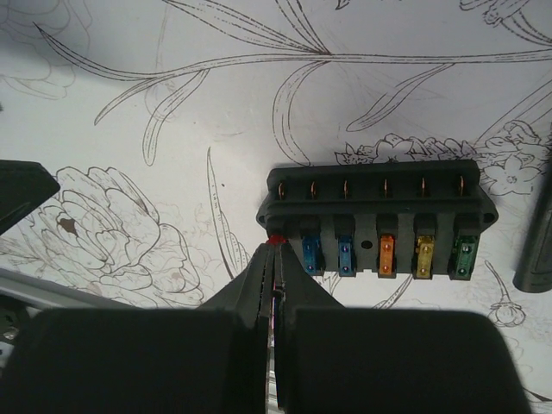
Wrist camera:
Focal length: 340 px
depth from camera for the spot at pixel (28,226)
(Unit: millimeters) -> 241 mm
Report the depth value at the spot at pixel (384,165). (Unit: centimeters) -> 15.3 cm
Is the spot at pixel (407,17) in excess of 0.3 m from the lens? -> no
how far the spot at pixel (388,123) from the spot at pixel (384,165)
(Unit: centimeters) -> 1.8 cm
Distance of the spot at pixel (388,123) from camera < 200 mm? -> yes
